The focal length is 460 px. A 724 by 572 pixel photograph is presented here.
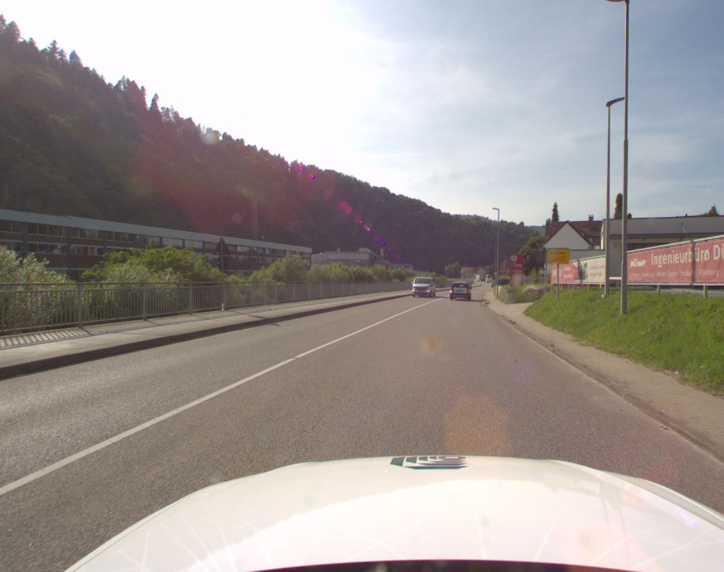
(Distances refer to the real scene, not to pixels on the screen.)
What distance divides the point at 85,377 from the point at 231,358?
7.23ft

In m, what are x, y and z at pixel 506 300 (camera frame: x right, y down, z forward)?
(10.28, 1.04, 31.18)

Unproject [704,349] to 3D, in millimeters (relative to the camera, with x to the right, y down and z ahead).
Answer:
(5192, 946, 6305)

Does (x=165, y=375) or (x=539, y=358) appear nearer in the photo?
(x=165, y=375)

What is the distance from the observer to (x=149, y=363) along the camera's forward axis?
340 inches

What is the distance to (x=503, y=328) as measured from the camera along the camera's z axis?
14.6 metres

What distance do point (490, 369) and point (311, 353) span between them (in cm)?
364

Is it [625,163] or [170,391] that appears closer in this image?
[170,391]

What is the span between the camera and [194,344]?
10.8m

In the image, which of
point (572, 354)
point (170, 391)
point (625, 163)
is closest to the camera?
point (170, 391)

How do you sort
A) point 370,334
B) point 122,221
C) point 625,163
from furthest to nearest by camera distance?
1. point 122,221
2. point 370,334
3. point 625,163

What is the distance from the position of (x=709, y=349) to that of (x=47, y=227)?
3237 inches

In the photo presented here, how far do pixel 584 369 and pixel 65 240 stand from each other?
78318mm

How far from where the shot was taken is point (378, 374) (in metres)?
7.31

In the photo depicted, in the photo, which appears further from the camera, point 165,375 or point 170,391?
point 165,375

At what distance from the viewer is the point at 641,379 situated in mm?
6162

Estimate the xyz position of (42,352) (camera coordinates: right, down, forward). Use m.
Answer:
(-5.50, 1.16, 8.89)

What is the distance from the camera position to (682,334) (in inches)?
292

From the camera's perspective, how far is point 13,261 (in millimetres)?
33287

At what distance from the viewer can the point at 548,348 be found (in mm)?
9907

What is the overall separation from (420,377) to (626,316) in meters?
6.36

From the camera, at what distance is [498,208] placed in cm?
4032

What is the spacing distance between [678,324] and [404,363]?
17.1ft
